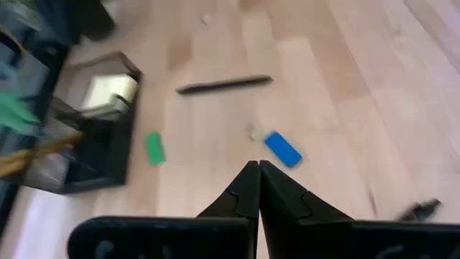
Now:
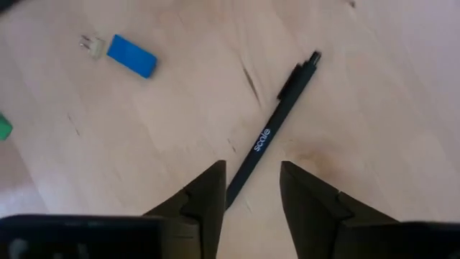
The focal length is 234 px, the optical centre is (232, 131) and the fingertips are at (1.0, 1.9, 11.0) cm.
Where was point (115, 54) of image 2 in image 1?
[270, 144]
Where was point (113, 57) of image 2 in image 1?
[268, 146]
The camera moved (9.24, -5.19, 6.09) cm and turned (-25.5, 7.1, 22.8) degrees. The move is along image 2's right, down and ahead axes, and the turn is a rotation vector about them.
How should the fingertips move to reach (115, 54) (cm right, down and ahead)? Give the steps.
Same point in image 1: (270, 144)
Lens distortion: small
With the camera's turn undone = (270, 144) rotated by (25.5, -7.1, -22.8) degrees = (223, 27)
Disparity in x = 223 − 115 = 108 px
Pixels from centre = 223 − 232 = -9 px
Depth = (focal length × move right − pixels from centre × move ahead) / disparity = (234 × 9.24 − (-9) × 6.09) / 108 = (2162.16 − (-54.81)) / 108 = 2216.97 / 108 = 20.5 cm
Right of the camera ≈ -10.4 cm
Down from the camera ≈ -6.9 cm
From the fingertips = (right, down, depth) − fingertips = (-10.4, -6.9, 20.5) − (1.0, 1.9, 11.0) = (-11.4, -8.8, 9.5) cm
Between the fingers? no
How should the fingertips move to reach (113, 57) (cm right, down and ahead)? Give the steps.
Same point in image 1: (268, 146)
Lens distortion: small
With the camera's turn undone = (268, 146) rotated by (25.5, -7.1, -22.8) degrees = (222, 30)
Disparity in x = 222 − 113 = 109 px
Pixels from centre = 222 − 232 = -10 px
Depth = (focal length × move right − pixels from centre × move ahead) / disparity = (234 × 9.24 − (-10) × 6.09) / 109 = (2162.16 − (-60.9)) / 109 = 2223.06 / 109 = 20.4 cm
Right of the camera = (x − centre x) × depth / focal length = (113 − 232) × 20.4 / 234 = -10.4 cm
Down from the camera = (y − centre y) × depth / focal length = (57 − 131) × 20.4 / 234 = -6.5 cm
From the fingertips = (right, down, depth) − fingertips = (-10.4, -6.5, 20.4) − (1.0, 1.9, 11.0) = (-11.4, -8.4, 9.4) cm
Between the fingers? no
